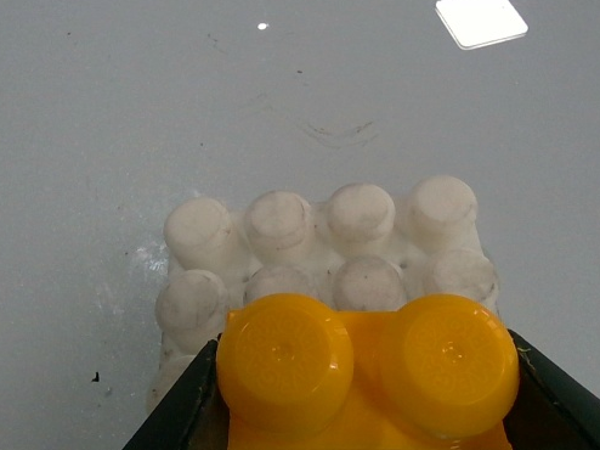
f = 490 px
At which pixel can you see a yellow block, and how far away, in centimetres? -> [366, 364], 9.9 cm
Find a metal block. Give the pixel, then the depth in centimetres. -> No metal block visible.
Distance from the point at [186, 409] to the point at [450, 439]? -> Approximately 5.1 cm.
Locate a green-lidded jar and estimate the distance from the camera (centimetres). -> Green-lidded jar not visible.
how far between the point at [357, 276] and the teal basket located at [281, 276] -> Not in view.
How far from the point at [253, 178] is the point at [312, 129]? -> Approximately 4.0 cm.
